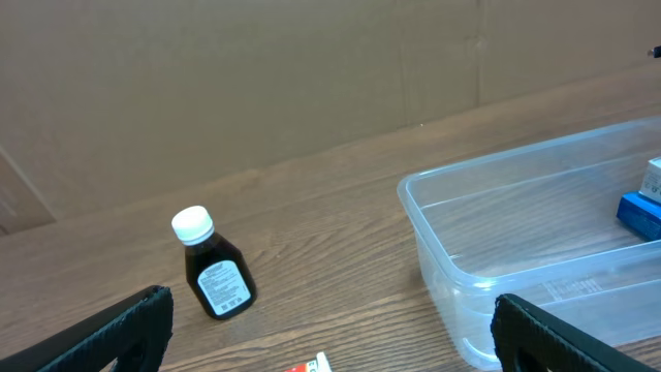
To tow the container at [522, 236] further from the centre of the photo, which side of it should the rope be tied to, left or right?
Right.
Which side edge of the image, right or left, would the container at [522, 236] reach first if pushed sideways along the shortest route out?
Right.
